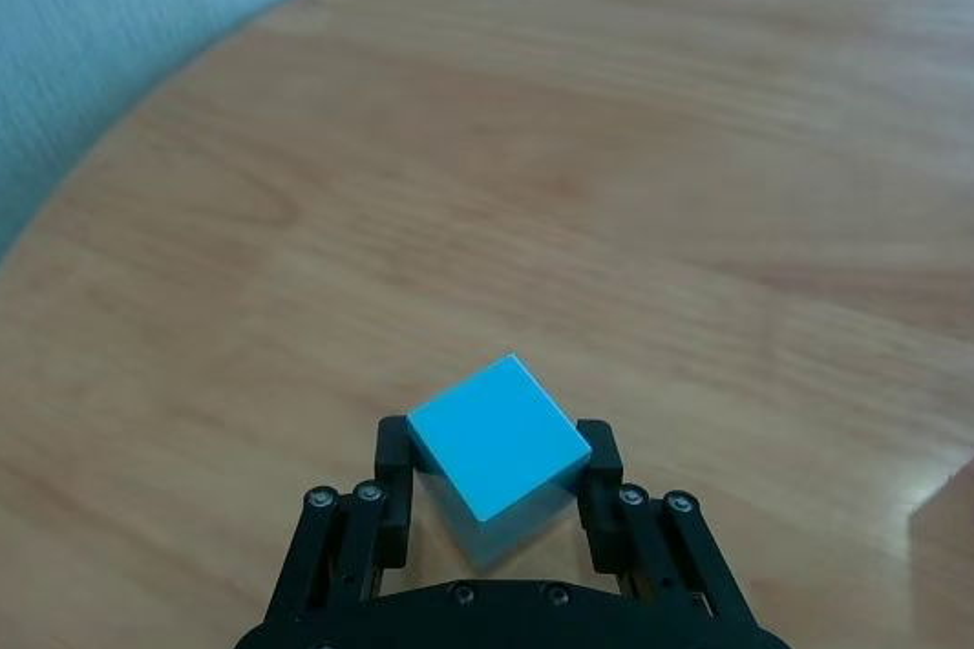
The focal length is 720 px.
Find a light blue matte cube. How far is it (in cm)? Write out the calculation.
Location: (505, 456)
Edge pixels: (454, 386), (543, 525)
Span in pixels = √((543 − 454)² + (525 − 386)²) = 165 px
True span ≈ 4.0 cm
Distance from the camera = focal length × true span ÷ span in pixels = 720 × 4.0 ÷ 165 = 17.5 cm
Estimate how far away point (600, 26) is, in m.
0.34
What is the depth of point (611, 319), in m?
0.23
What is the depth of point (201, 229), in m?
0.27
